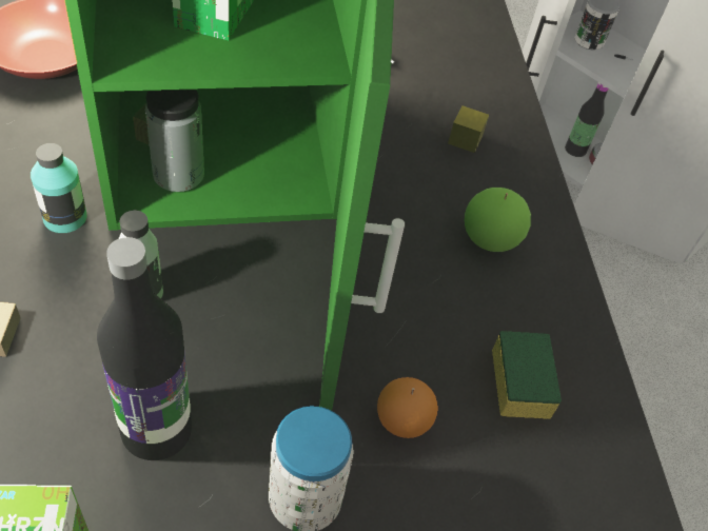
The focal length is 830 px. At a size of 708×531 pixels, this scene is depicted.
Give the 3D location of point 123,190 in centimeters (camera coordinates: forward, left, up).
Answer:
(107.4, 30.2, 9.9)

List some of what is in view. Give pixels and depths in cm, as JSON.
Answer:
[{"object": "bottle", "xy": [143, 359], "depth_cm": 71.3}, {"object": "cube", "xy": [468, 129], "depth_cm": 117.8}, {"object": "jar", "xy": [175, 138], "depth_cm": 100.2}]

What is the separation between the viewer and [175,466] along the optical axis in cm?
86.0

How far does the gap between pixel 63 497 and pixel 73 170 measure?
437mm

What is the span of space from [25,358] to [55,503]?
0.890 feet

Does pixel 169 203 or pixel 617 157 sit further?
pixel 617 157

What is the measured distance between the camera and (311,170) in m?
1.133

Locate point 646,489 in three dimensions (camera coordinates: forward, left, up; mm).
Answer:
(905, -313, -240)

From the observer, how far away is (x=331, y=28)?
3.155ft

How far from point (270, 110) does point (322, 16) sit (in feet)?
0.818

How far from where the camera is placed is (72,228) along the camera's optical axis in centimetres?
103.3

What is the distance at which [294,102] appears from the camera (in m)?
1.215

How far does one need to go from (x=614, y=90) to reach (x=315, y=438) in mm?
1503

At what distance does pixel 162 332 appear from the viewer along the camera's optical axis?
2.344 ft

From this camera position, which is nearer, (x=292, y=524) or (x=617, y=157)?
(x=292, y=524)

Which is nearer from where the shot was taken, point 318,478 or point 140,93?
point 318,478

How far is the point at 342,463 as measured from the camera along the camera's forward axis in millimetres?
740

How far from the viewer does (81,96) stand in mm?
1193
